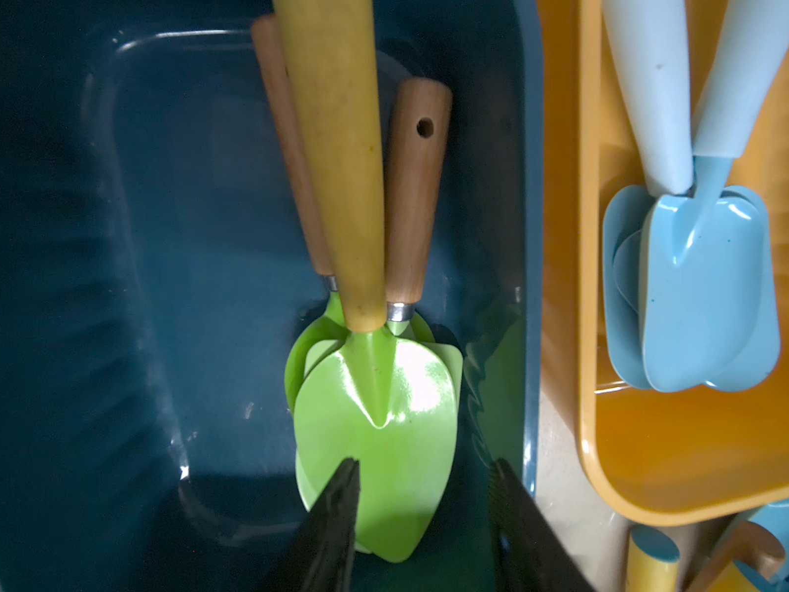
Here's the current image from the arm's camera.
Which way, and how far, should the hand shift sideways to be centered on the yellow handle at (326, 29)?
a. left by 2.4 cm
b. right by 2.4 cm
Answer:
a. left by 2.4 cm
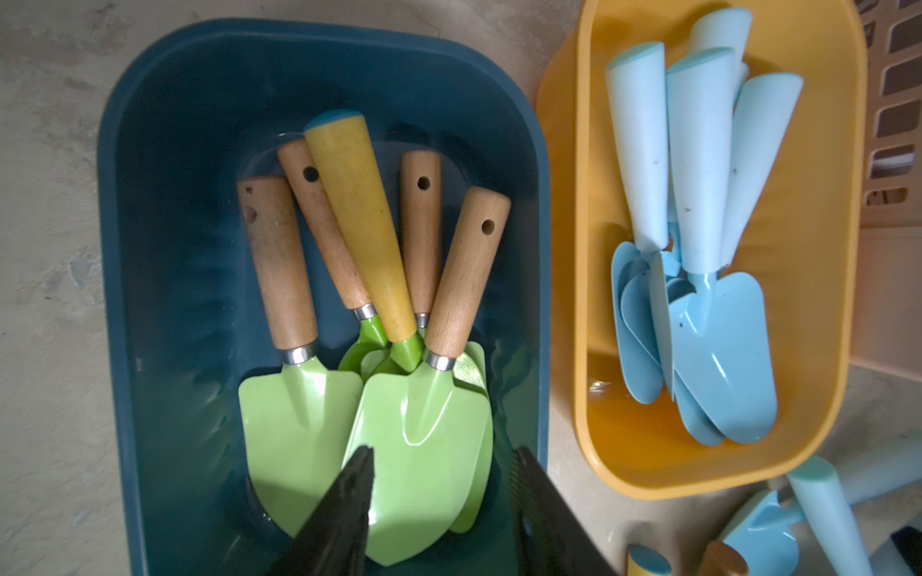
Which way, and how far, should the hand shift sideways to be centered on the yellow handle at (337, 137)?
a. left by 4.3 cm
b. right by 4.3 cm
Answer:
a. left by 4.3 cm
